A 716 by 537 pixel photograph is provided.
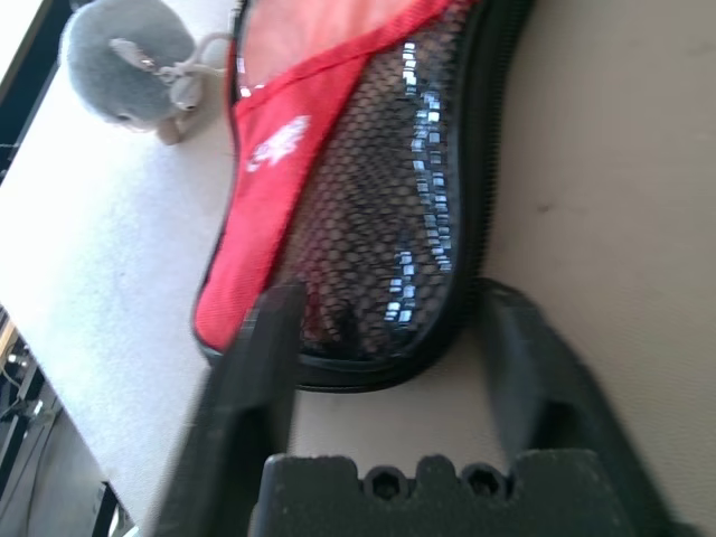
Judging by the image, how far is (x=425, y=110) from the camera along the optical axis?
13.9 centimetres

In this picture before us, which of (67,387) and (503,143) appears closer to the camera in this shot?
(503,143)

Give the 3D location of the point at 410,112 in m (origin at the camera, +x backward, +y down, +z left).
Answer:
(-0.143, -0.050, -0.019)

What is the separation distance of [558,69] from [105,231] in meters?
0.312

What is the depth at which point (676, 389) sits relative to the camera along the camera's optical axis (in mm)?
92

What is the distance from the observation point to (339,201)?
142mm

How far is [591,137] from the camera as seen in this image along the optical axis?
0.398 ft

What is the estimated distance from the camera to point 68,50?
0.237 m

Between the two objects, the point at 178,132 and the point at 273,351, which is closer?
the point at 273,351

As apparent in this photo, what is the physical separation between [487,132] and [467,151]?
13 millimetres

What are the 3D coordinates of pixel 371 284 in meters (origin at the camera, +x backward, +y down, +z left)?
(-0.129, 0.005, -0.006)

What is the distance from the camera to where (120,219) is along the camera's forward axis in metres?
0.311

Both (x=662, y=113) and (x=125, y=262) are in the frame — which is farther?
(x=125, y=262)

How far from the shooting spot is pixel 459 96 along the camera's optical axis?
0.444 ft

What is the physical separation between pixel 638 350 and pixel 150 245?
0.846ft

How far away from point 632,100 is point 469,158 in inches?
1.77

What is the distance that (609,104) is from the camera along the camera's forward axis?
0.121 m

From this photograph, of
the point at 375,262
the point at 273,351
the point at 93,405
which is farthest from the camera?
the point at 93,405

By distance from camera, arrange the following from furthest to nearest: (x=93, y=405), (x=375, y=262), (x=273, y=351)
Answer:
1. (x=93, y=405)
2. (x=375, y=262)
3. (x=273, y=351)

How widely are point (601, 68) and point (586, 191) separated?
3.9 centimetres

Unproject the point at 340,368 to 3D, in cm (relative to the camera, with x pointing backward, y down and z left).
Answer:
(-12.5, 2.8, 0.3)

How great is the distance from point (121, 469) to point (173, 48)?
8.71 inches

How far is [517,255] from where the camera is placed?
122mm
